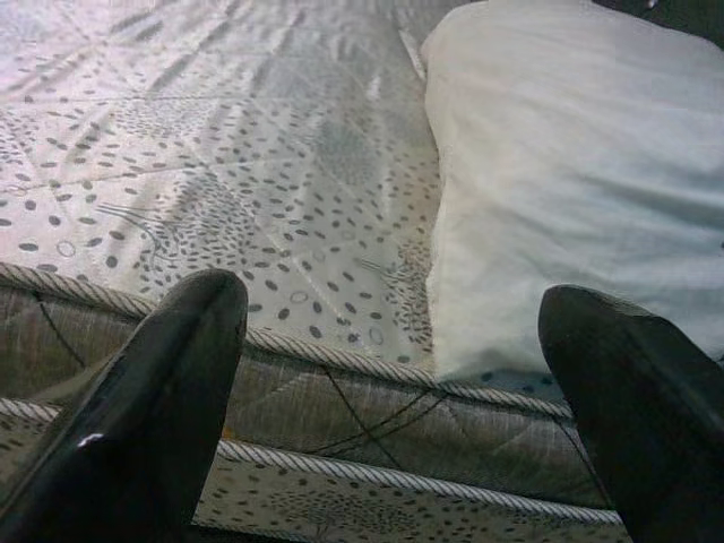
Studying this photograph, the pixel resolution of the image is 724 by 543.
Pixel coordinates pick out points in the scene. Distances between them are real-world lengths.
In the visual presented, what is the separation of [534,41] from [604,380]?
38.7cm

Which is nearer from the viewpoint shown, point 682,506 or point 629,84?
point 682,506

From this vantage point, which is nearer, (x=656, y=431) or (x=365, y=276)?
(x=656, y=431)

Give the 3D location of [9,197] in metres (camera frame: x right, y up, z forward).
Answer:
(-0.201, 0.040, 0.256)

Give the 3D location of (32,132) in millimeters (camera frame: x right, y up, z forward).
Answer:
(-221, 90, 301)

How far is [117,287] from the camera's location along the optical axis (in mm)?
237

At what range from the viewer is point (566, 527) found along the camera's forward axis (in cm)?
31.5

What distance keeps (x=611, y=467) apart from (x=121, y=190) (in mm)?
299

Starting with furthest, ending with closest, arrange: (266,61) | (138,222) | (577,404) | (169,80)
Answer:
(266,61)
(169,80)
(138,222)
(577,404)

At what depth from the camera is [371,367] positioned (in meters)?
0.25

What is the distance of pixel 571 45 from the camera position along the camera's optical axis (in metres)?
0.34

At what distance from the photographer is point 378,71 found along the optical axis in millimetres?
633

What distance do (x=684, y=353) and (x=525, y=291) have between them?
19.0cm

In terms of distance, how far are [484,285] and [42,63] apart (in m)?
0.38

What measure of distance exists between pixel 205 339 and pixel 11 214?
0.24m

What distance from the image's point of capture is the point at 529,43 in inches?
15.24

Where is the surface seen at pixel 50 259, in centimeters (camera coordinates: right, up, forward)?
(-16.4, 0.5, 23.6)

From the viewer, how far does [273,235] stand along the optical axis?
0.997 feet

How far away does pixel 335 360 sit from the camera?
0.25 m

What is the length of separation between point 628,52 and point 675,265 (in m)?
0.17

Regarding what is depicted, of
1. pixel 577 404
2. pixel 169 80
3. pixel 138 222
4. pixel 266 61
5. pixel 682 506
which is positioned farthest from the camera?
pixel 266 61

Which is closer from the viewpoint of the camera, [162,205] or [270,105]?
[162,205]

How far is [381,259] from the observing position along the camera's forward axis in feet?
1.08
